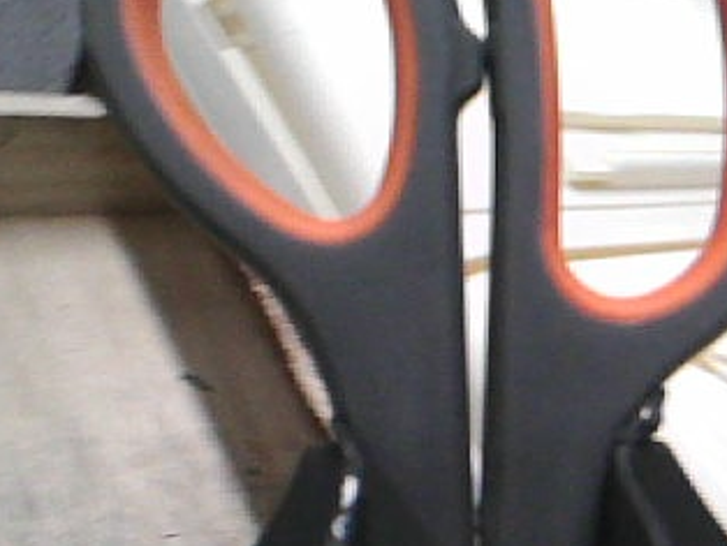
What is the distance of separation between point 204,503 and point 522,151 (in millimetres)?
261

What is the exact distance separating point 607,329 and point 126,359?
290 millimetres

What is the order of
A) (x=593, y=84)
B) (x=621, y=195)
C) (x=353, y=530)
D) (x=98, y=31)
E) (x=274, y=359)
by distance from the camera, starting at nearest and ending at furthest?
(x=353, y=530), (x=98, y=31), (x=621, y=195), (x=593, y=84), (x=274, y=359)

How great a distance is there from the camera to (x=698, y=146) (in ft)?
1.142

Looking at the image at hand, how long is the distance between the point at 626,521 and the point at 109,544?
0.255 metres

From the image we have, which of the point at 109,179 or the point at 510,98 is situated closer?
the point at 510,98

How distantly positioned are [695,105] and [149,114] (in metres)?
0.283

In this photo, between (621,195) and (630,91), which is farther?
(630,91)

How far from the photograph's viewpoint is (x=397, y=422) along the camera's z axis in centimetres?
11.2

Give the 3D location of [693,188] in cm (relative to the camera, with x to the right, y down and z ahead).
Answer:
(10.1, -2.6, 33.9)

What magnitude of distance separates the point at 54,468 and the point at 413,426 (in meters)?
0.252

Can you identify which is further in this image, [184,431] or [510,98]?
[184,431]

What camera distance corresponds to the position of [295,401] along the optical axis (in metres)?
0.400

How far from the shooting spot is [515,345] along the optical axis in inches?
4.40

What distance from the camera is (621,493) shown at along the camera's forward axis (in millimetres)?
103

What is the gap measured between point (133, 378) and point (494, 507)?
0.282 meters

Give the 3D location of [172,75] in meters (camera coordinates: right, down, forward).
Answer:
(-0.021, -0.022, 0.126)

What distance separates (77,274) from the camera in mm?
400

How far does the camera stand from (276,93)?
0.324m

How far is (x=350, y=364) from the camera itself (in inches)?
4.47

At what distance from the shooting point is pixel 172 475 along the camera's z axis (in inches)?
14.07

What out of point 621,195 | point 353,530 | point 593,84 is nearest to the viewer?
point 353,530

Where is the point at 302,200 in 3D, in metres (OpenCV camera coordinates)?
(-0.017, -0.020, 0.310)
